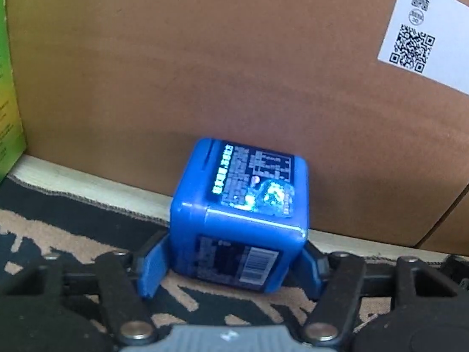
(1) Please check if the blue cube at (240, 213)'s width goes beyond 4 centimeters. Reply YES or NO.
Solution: YES.
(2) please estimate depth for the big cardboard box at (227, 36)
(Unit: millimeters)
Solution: 125 millimeters.
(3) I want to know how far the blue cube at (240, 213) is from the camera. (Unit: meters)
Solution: 0.118 meters.
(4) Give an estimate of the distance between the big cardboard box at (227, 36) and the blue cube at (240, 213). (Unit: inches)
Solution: 2.8 inches.
